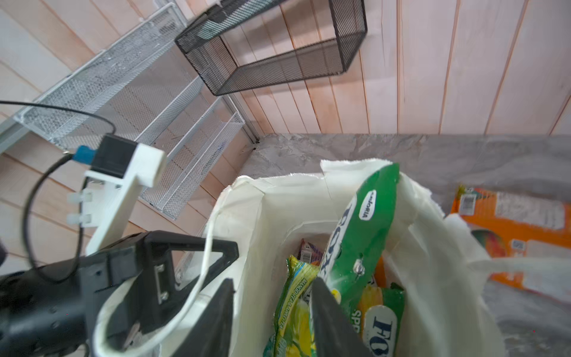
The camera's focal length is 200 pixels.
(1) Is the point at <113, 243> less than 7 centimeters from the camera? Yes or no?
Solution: No
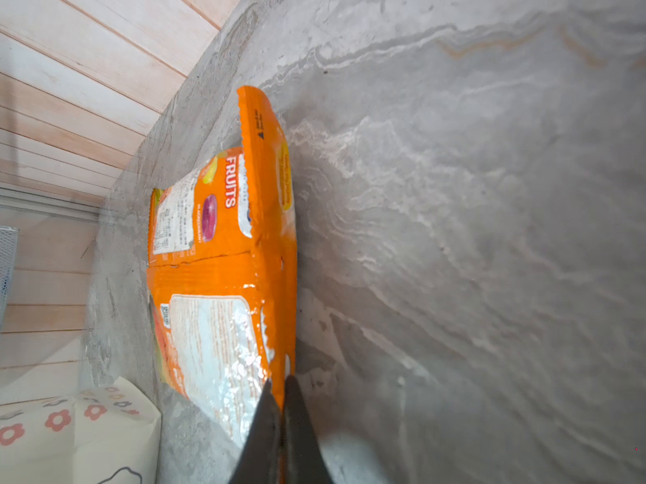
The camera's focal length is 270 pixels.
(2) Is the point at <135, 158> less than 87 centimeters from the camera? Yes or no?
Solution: Yes
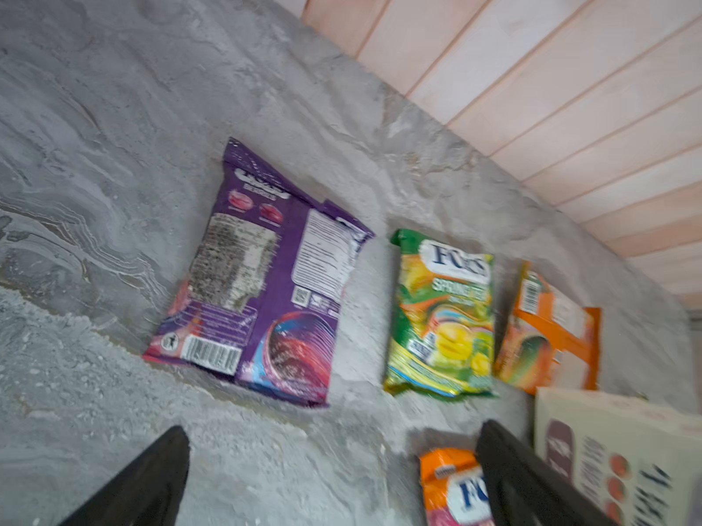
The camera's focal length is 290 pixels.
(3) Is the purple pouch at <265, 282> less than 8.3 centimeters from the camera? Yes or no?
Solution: No
